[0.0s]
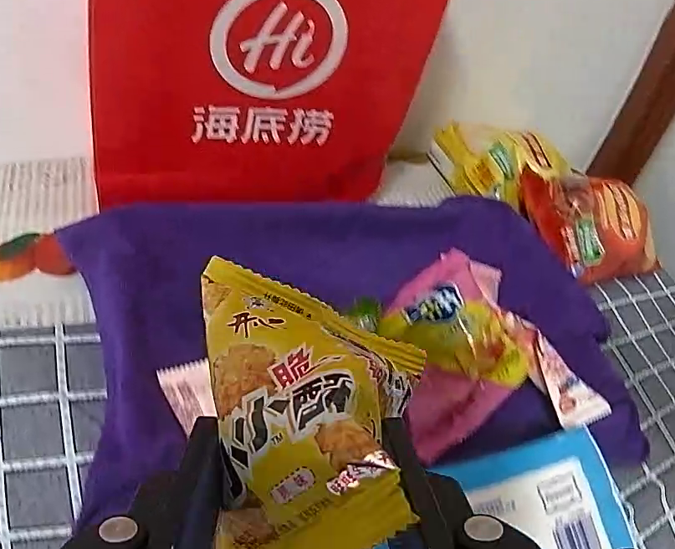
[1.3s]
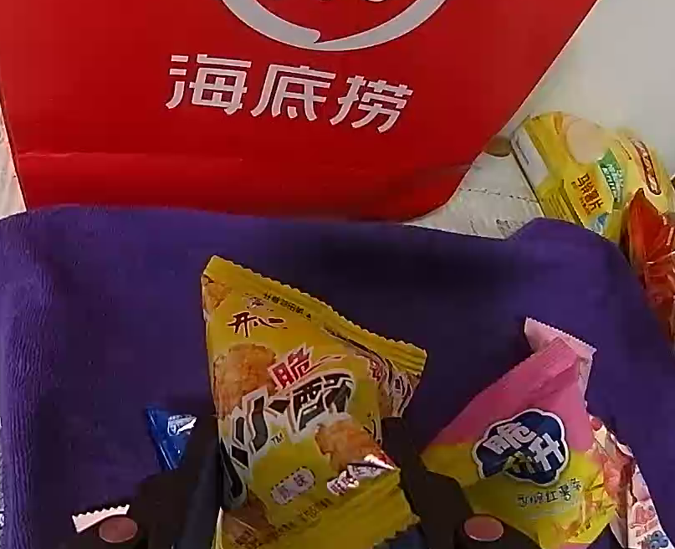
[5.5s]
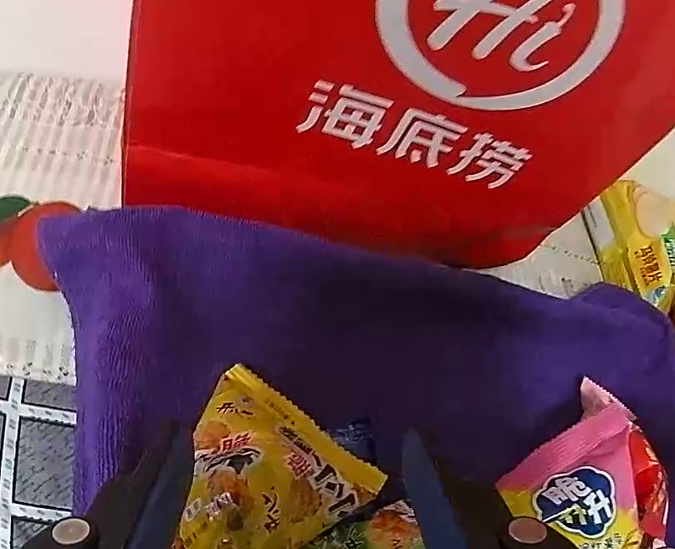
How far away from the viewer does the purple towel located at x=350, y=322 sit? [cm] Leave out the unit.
22.5
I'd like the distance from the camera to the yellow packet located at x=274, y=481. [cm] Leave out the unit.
13.7
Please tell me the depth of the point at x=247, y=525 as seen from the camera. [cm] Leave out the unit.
12.8
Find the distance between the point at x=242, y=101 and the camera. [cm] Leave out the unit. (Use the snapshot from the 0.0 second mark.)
31.4
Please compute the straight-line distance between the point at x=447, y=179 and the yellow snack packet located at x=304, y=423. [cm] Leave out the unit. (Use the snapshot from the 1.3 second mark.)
19.8
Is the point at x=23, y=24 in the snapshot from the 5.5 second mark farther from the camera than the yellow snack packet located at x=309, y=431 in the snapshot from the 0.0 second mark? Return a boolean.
true
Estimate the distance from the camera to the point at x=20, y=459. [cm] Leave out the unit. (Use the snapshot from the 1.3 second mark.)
13.6
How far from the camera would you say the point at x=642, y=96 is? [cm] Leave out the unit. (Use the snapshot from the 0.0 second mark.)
61.6
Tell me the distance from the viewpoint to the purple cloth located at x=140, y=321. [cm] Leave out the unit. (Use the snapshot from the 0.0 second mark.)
27.3
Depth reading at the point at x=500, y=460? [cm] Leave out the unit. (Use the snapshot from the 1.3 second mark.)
17.4
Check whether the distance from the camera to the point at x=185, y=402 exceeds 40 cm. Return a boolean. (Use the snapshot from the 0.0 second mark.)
false
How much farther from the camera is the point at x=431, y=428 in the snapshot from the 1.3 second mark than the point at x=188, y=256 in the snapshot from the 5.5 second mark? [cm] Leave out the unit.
3.1
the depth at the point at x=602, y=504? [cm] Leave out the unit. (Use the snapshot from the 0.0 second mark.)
23.6
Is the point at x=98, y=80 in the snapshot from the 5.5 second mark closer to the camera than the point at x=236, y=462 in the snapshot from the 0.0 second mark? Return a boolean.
false
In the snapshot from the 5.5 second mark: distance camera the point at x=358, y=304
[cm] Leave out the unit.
22.6
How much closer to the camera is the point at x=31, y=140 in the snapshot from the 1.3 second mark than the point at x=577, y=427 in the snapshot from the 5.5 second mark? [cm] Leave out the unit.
3.7
